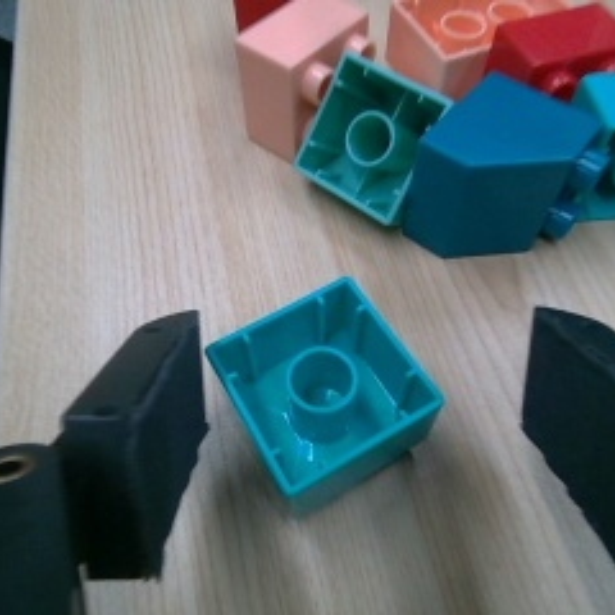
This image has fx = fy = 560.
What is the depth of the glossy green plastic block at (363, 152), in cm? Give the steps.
Physical size ≈ 3.2 cm
Edges: (343, 197), (399, 76)
Size in the image = sqrt((399 - 343)^2 + (197 - 76)^2) = 133 px
Depth = focal length * physical size / size in the image = 560 * 3.2 / 133 = 13.5 cm
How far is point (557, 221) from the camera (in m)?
0.14
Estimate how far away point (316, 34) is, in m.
0.14
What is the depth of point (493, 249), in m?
0.14
